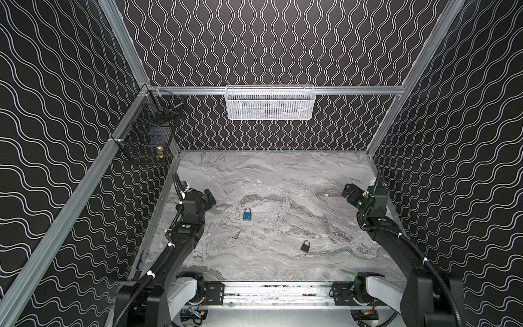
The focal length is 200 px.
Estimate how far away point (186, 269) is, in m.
0.822
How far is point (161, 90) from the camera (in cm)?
92.7
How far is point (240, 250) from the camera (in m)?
0.862
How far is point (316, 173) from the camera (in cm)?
111.9
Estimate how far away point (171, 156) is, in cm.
123.6
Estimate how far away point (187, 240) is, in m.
0.569
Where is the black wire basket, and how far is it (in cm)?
(152, 121), 101.2 cm
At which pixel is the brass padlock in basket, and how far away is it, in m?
(160, 149), 0.825 m
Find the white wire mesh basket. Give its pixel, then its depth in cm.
(295, 105), 95.9 cm
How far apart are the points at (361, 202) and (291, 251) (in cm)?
34.8
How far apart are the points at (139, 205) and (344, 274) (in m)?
0.917
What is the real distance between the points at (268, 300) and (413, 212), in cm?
72.5
